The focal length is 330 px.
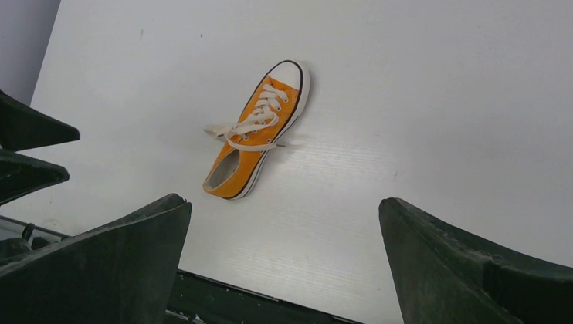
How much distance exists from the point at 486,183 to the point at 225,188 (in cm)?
36.7

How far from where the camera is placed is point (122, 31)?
691 millimetres

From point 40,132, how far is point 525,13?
640 millimetres

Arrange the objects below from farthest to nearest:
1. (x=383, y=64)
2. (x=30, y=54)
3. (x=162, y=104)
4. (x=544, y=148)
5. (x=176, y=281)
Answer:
(x=30, y=54), (x=162, y=104), (x=176, y=281), (x=383, y=64), (x=544, y=148)

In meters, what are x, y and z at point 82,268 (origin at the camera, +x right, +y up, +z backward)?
(-0.044, -0.023, -0.072)

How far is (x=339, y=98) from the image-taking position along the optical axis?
526 millimetres

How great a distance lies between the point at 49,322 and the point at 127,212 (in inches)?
24.16

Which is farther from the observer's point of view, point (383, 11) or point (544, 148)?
point (383, 11)

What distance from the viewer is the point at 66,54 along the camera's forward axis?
73.4 centimetres

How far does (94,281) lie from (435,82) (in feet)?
1.66

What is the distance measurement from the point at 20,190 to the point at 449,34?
562 mm

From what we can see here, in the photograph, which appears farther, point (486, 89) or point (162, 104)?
point (162, 104)

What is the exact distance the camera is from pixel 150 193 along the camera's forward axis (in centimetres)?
61.0

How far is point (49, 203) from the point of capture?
68.4cm

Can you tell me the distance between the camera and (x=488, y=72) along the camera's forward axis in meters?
0.46

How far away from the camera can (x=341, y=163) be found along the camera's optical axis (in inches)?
20.10

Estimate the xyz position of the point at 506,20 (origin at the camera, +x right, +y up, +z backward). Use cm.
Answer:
(31.3, 20.2, -46.4)

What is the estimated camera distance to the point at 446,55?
48.4cm

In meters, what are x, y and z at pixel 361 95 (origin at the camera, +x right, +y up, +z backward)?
(0.117, 0.104, -0.516)

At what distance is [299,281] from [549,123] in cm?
40.8

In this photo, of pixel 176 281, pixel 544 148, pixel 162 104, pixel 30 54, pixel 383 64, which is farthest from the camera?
pixel 30 54

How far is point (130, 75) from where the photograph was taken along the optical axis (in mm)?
666
